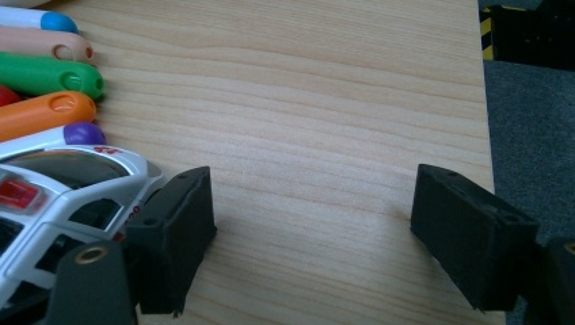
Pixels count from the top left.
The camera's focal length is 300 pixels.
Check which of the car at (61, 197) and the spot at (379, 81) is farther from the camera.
spot at (379, 81)
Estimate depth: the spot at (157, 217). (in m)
0.063
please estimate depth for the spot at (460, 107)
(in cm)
13.2
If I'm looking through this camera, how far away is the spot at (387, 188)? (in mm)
113
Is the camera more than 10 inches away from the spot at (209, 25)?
nope
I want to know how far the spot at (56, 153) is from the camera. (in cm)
8.8
